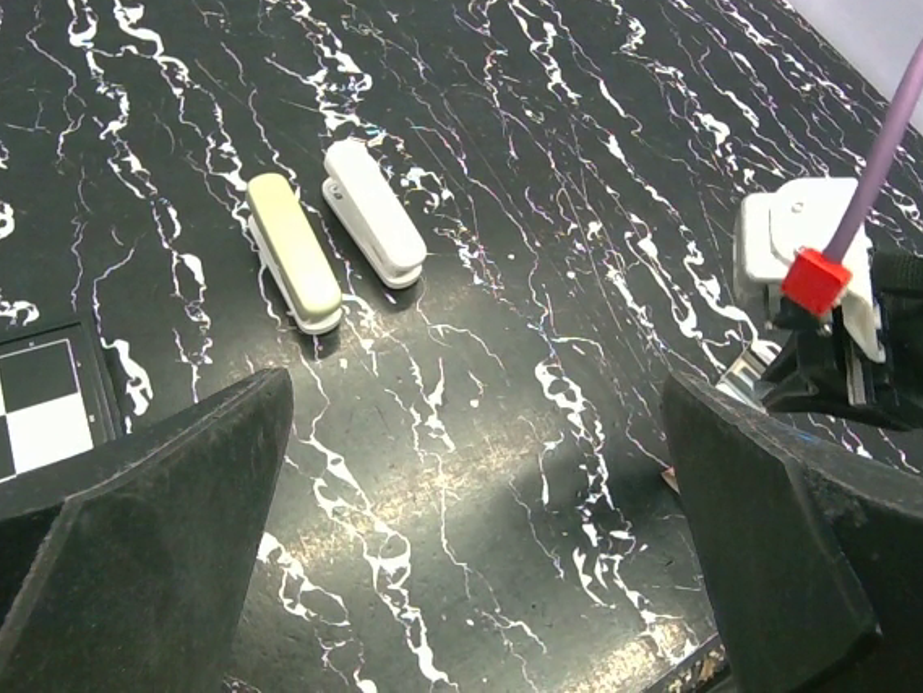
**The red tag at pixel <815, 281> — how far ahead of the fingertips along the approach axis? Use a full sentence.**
Counting only the direction the gripper points, the red tag at pixel <815, 281> is ahead of the jaw tips by 66 mm.

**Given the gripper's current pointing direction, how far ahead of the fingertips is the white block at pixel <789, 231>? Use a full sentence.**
The gripper's remaining advance to be level with the white block at pixel <789, 231> is 98 mm.

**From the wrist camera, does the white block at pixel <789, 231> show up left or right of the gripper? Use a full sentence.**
The white block at pixel <789, 231> lies to the gripper's right.

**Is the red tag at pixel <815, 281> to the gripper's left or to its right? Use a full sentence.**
To reach the red tag at pixel <815, 281>, the hand has to go right.

